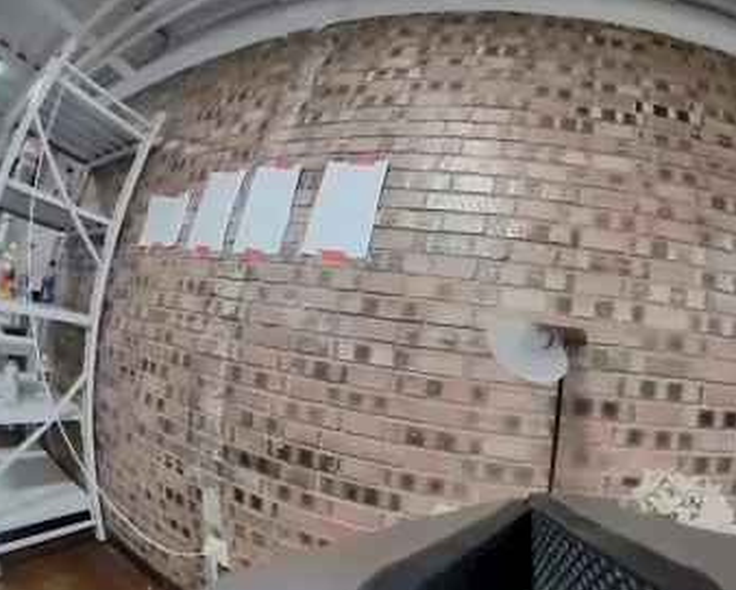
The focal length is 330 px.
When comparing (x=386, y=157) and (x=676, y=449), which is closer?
(x=676, y=449)

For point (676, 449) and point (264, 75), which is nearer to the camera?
point (676, 449)

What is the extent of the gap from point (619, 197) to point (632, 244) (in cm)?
13.9

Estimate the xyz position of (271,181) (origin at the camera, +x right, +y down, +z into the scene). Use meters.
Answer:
(-0.327, -0.363, 1.137)

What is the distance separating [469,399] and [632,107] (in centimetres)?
96.2

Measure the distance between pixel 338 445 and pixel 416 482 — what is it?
225 mm

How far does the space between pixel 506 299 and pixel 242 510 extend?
0.99 metres

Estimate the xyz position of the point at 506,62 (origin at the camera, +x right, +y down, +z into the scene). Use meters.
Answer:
(0.363, -0.765, 0.895)

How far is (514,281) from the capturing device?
2.385 feet

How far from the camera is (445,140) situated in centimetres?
90.2

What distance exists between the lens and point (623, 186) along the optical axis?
25.78 inches

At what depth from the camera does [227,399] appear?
1.03 metres

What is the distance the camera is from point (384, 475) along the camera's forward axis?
2.523 feet

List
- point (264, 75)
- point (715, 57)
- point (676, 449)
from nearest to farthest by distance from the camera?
point (676, 449) → point (715, 57) → point (264, 75)

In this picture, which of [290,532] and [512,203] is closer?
[512,203]

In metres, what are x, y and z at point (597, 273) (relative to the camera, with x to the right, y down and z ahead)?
(0.524, -0.066, 0.642)

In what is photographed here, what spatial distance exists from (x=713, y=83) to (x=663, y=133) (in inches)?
14.15

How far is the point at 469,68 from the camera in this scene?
0.94 metres

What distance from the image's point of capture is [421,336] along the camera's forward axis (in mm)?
800

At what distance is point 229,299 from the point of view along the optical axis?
110.0 centimetres

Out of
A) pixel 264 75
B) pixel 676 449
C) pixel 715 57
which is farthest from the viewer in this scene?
pixel 264 75

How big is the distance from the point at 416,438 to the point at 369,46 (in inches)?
52.24

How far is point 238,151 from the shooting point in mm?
1262
